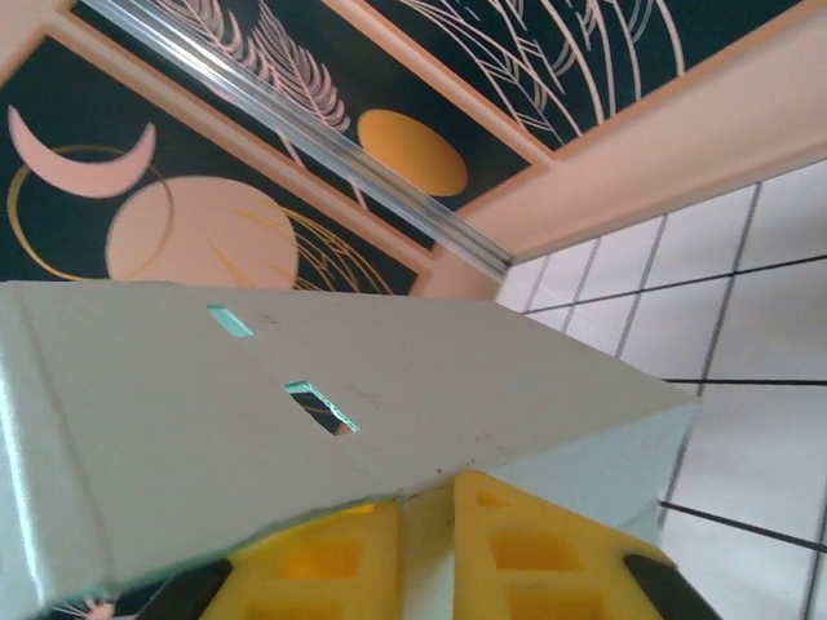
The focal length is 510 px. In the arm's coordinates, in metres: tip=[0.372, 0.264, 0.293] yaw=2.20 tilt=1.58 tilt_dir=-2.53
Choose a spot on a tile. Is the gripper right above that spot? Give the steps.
Tile: pixel (753, 470)
Going straight down, the gripper lands at: (424, 503)
Offset right in the image ≈ -0.001 m
Offset up in the image ≈ 0.184 m
Image right, in the arm's axes = (cos(yaw), sin(yaw)) = (cos(2.20), sin(2.20)) = (-0.589, 0.808)
Image up, in the arm's axes = (-sin(yaw), cos(yaw)) = (-0.808, -0.589)
Move = offset right · image right + offset up · image up = -0.001 · (-0.589, 0.808) + 0.184 · (-0.808, -0.589) = (-0.148, -0.109) m
Target = tip + move = (0.372, 0.264) + (-0.148, -0.109) = (0.224, 0.155) m
Length of the move = √((-0.148)² + (-0.109)²) = 0.184 m
Lined up (within 0.02 m)? 0.184 ≥ 0.02, so no
